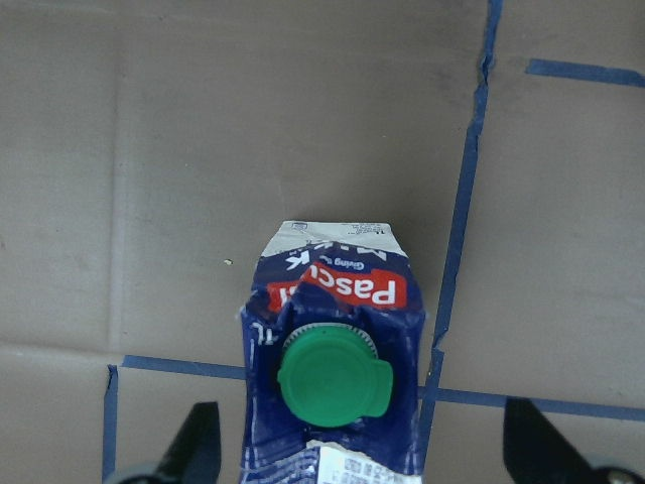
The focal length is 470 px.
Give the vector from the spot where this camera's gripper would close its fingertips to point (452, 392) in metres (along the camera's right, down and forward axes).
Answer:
(0.084, 0.054, 0.191)

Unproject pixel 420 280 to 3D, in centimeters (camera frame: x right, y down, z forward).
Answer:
(7.0, 2.7, 33.6)

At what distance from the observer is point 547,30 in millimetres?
304

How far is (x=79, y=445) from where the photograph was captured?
36.5cm

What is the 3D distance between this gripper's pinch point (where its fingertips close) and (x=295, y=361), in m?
0.033

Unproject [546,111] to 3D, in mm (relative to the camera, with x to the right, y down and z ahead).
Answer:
(149, -89, 313)

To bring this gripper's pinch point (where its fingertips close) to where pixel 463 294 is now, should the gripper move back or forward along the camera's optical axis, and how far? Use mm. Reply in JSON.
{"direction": "forward", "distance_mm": 177}

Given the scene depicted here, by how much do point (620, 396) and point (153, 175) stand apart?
37.9 cm

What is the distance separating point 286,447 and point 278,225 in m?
0.194

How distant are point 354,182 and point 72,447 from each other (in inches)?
11.83

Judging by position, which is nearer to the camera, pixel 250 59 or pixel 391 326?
pixel 391 326

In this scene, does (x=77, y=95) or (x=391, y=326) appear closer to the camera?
(x=391, y=326)

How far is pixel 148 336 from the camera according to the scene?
1.136 ft

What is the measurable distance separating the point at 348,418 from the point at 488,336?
0.741 ft

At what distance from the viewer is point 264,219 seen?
12.95 inches

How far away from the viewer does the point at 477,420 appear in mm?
356

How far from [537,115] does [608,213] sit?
85 millimetres

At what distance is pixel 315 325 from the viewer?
152mm

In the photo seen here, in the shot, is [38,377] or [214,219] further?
[38,377]

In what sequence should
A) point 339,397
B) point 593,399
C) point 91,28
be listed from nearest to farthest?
1. point 339,397
2. point 91,28
3. point 593,399

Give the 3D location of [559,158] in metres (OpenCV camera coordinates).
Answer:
(0.161, -0.058, 0.318)

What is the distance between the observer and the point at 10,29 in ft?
1.009

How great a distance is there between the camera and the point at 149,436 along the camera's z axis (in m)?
0.362

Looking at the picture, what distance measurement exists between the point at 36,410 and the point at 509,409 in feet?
1.188

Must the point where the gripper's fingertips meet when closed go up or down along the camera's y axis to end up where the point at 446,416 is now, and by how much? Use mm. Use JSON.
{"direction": "down", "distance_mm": 74}

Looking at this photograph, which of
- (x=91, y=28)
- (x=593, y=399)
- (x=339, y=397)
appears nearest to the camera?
(x=339, y=397)

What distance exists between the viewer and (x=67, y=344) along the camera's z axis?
349mm
